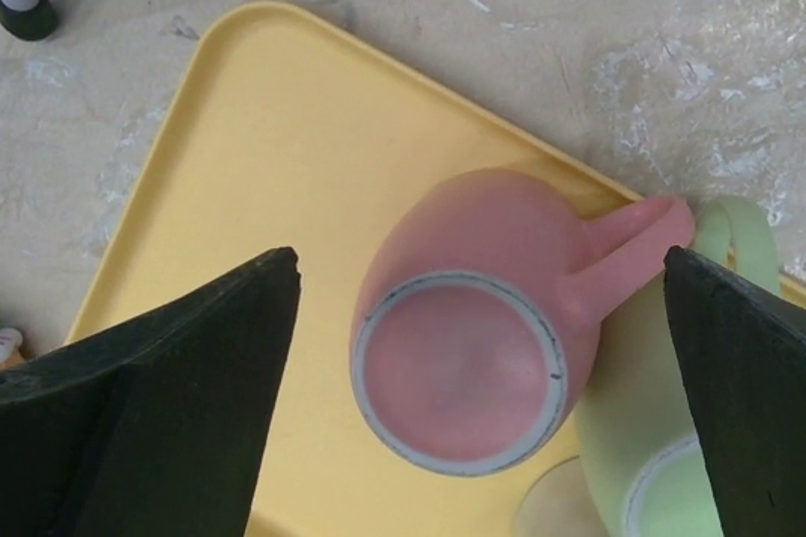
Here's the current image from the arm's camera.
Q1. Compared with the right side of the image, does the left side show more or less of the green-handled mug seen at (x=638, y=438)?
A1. less

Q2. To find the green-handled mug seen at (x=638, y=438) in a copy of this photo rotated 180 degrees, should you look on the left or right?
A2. left

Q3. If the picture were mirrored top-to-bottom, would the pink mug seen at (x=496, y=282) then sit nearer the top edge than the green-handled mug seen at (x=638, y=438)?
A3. no

